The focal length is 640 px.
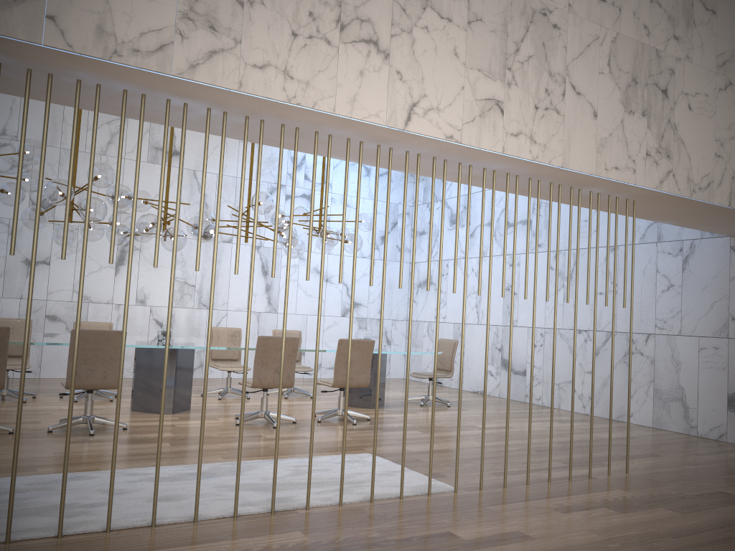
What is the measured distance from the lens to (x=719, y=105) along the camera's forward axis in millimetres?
6053

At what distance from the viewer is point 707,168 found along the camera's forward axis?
5921 millimetres

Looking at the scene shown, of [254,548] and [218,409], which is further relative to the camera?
[218,409]

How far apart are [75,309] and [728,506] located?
31.2ft

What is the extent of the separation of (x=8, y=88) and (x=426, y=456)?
4405 mm

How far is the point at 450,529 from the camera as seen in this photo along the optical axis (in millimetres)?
3855

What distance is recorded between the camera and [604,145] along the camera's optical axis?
521 centimetres

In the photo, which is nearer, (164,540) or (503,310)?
(164,540)

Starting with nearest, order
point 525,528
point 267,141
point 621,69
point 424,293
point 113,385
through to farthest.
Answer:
1. point 525,528
2. point 267,141
3. point 621,69
4. point 113,385
5. point 424,293

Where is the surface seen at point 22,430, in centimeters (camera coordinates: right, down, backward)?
(-327, 147, -603)

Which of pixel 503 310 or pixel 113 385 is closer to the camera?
pixel 113 385

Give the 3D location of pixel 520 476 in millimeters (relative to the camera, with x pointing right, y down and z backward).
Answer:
(1278, 1679, -5307)

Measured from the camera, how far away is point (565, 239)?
1009 centimetres

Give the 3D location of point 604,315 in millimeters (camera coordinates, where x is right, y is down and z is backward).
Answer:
(3471, 585, -9343)

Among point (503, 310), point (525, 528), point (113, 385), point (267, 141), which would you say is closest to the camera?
point (525, 528)

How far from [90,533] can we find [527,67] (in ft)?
13.9

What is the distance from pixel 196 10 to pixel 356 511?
10.4ft

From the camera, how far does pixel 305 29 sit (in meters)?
3.87

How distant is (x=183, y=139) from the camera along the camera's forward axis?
3.74 m

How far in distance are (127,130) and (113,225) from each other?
8233mm

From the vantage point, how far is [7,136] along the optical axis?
1006 cm

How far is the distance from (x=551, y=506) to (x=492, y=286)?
23.8 feet

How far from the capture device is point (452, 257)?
12578 millimetres
